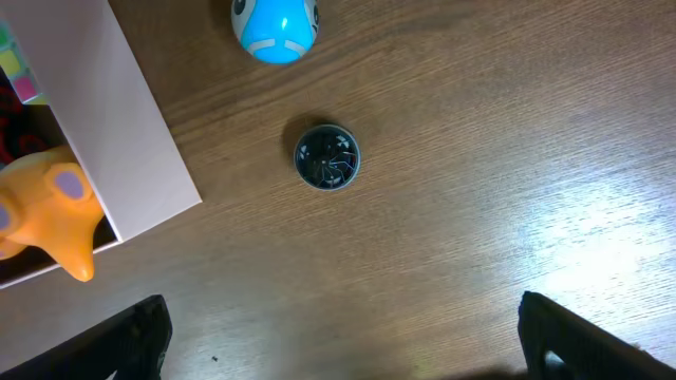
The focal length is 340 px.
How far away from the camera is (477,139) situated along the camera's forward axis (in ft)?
0.897

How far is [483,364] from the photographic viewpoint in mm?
318

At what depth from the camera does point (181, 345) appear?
0.359m

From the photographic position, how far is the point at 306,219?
1.008 ft

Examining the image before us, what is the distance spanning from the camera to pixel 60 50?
0.230 metres

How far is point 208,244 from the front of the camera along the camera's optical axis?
0.326 m

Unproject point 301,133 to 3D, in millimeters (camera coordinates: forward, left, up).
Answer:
(290, 28, 47)

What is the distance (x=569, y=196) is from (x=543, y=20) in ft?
0.451

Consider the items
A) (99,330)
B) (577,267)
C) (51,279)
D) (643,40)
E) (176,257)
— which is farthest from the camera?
(51,279)

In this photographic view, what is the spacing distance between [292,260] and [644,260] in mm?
297

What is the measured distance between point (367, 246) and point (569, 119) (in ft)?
0.623

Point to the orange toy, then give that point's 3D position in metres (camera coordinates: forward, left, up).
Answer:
[48, 206], at (0.228, 0.193, -0.012)

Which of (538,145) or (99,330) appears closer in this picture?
(99,330)

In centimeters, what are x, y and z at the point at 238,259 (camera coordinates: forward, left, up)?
(32.6, 9.2, -6.7)

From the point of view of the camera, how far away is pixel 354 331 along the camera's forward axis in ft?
1.076

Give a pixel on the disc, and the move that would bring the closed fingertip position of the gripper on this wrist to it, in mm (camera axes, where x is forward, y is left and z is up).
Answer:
(326, 156), offset (172, 6, 60)

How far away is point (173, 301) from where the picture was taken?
0.347 metres

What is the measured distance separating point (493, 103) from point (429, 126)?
5.1 cm

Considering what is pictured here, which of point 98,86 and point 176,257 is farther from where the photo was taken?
point 176,257
